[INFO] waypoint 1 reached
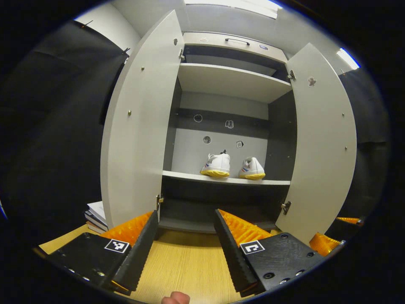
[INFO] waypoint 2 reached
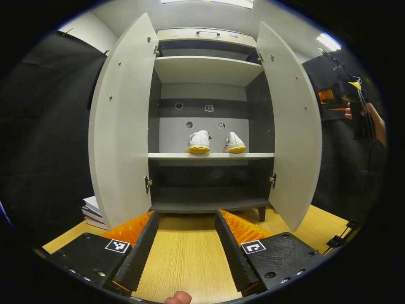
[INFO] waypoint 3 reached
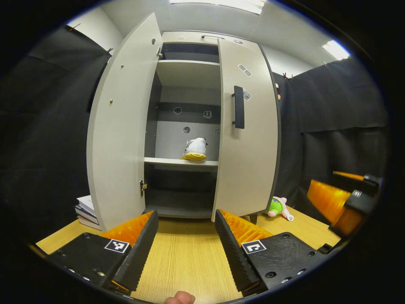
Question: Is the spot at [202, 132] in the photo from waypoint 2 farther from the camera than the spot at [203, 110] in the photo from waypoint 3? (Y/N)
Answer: N

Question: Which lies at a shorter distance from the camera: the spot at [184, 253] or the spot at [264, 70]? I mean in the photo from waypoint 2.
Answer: The spot at [184, 253]

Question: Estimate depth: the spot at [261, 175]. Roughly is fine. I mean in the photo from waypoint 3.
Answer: 43 centimetres

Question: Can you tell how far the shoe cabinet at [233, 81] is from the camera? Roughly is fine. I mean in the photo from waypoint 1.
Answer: 54 centimetres

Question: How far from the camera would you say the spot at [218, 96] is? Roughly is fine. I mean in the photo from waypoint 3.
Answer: 75 centimetres

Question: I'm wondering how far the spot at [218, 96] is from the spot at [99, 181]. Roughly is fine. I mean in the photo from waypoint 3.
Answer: 77 centimetres

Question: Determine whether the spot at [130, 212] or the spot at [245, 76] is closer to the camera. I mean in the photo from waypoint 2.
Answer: The spot at [130, 212]

